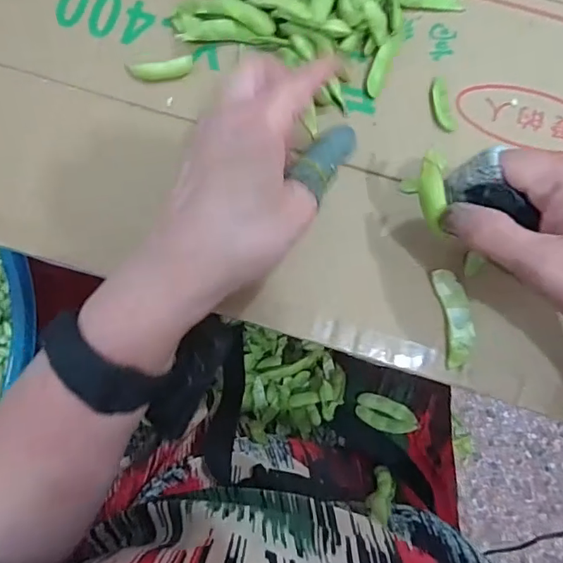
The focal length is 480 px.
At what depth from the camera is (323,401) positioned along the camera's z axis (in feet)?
1.64

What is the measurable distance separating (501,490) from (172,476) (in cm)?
82.4

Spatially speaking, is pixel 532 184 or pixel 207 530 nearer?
pixel 532 184

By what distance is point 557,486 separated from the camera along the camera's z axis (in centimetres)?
100.5

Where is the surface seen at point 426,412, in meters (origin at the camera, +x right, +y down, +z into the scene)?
(0.141, 0.127, 0.503)

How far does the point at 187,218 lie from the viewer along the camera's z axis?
222mm

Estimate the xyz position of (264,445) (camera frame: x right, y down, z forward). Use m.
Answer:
(-0.017, 0.147, 0.457)

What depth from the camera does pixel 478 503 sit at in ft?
3.30

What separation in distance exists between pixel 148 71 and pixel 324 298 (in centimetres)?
19.1

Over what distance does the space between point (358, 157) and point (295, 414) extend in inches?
11.72

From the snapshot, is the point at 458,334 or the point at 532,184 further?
the point at 458,334

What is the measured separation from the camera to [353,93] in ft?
1.04

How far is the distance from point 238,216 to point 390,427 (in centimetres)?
35.1

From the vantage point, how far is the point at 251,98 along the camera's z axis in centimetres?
22.5

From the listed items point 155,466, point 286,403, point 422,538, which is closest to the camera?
point 422,538

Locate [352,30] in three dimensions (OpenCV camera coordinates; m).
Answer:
(0.045, -0.166, 0.306)

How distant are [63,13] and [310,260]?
0.24 m

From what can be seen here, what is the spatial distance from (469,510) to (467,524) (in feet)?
0.08

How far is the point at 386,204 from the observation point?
0.32 m

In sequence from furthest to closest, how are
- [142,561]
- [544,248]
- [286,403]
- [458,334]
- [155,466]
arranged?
[286,403] → [155,466] → [458,334] → [142,561] → [544,248]

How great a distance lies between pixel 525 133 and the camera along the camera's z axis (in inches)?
12.64

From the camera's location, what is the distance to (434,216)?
0.26 m
